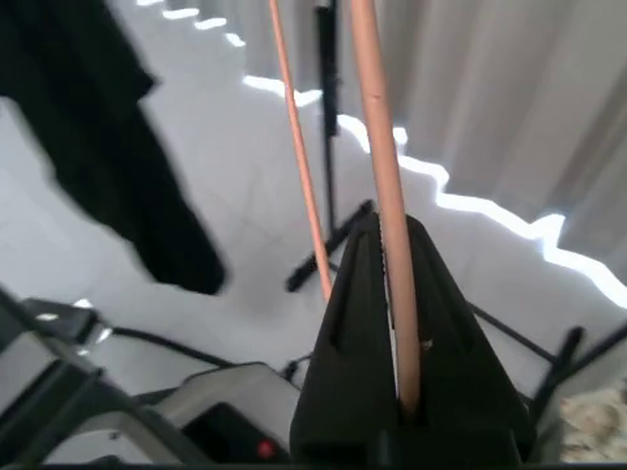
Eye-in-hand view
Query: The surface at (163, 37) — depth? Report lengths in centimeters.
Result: Roughly 191.7 centimeters.
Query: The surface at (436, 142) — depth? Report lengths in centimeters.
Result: Roughly 132.4 centimeters.
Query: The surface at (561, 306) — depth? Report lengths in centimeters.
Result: Roughly 111.9 centimeters.
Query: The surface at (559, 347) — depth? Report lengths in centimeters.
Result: Roughly 105.7 centimeters.
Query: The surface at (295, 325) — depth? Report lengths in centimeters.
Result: Roughly 117.4 centimeters.
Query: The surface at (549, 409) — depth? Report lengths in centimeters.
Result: Roughly 95.8 centimeters.
